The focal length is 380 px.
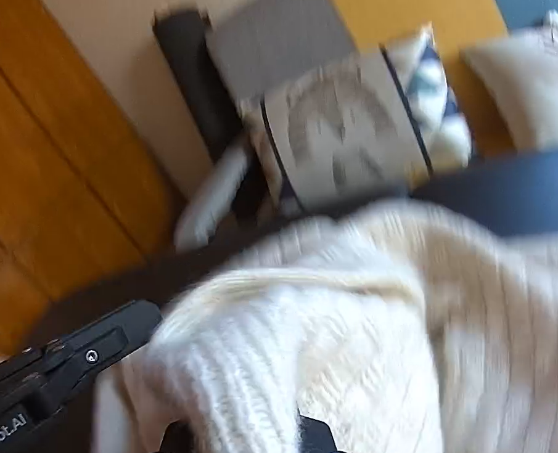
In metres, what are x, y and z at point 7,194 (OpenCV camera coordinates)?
(-0.776, -0.126, 0.887)

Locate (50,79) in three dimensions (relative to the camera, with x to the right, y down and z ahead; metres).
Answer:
(-0.811, -0.581, 1.133)

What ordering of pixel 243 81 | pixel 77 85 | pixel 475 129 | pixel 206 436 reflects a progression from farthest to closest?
pixel 77 85, pixel 243 81, pixel 475 129, pixel 206 436

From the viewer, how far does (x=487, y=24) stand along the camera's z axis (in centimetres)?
74.7

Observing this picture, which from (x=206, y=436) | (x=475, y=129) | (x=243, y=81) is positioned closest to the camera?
(x=206, y=436)

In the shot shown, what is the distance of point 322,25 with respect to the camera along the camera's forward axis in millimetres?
883

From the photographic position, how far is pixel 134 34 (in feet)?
4.007

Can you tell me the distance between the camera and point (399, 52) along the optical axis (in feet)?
2.515

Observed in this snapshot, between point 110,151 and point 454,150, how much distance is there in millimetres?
1163

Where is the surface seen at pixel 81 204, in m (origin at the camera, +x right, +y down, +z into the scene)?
(-0.649, -0.091, 1.128)

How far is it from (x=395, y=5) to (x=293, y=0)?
0.265 metres

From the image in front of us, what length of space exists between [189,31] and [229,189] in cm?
60.4

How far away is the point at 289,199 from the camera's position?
921 mm

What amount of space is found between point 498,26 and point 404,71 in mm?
330

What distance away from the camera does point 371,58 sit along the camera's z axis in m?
0.789

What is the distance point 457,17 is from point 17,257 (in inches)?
52.18

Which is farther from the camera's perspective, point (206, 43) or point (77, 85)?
point (77, 85)

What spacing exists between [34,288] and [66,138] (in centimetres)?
54.8

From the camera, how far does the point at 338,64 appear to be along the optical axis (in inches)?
32.52

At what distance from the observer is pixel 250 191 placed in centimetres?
104.9

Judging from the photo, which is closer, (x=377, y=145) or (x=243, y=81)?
(x=377, y=145)

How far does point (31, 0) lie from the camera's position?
3.624 feet

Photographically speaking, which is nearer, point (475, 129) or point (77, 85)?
point (475, 129)
